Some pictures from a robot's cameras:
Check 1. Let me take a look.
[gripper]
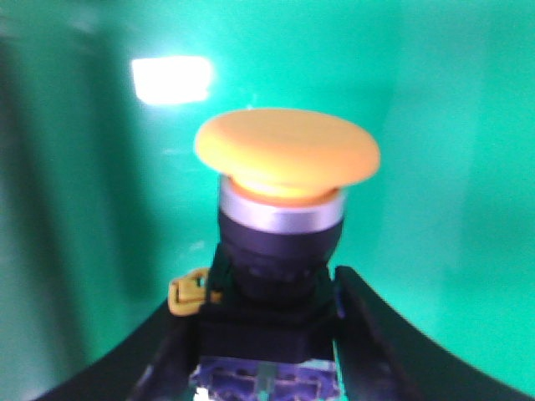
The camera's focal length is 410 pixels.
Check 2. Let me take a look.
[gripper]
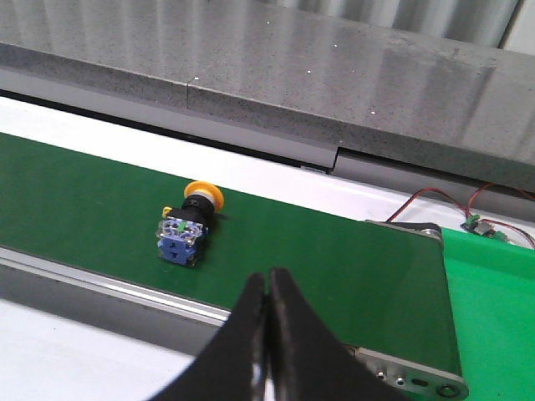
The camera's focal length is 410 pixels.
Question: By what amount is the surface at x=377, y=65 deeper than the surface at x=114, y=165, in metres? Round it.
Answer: around 0.32 m

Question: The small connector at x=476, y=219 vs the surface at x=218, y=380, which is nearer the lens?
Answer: the surface at x=218, y=380

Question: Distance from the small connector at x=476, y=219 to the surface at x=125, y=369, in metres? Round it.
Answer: around 0.46 m

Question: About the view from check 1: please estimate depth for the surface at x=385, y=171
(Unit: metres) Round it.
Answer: around 0.18 m

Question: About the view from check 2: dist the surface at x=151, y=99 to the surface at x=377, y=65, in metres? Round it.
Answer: around 0.42 m

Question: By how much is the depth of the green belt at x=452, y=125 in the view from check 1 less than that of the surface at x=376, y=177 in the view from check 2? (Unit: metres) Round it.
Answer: 0.43 m

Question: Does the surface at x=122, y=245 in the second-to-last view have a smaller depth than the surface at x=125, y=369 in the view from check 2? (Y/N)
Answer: Y

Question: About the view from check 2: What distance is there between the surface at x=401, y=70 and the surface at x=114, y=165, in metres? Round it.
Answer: around 0.56 m

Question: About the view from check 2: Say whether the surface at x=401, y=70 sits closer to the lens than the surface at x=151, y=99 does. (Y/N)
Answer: N

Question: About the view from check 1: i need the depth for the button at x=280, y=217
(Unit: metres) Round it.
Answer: around 0.09 m

